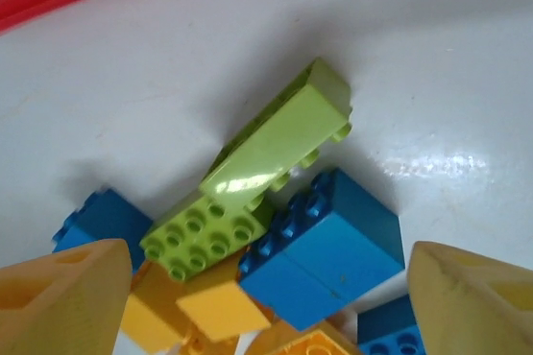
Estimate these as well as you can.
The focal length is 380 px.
Input: Is the larger blue brick at (340, 234) narrow enough to grasp if the fingers open to 3.6 centimeters? True or false?
Output: False.
Input: Toward the small blue brick at (387, 331) in the image: is the larger blue brick at (340, 234) moved up or down?
Output: down
Input: which way should the small blue brick at (387, 331) move sideways to be horizontally centered in the image? one word please.
Output: left
Input: Picture-wise, does getting the lime green brick at (308, 114) to the small blue brick at (387, 331) require moving it down or up?
Output: down
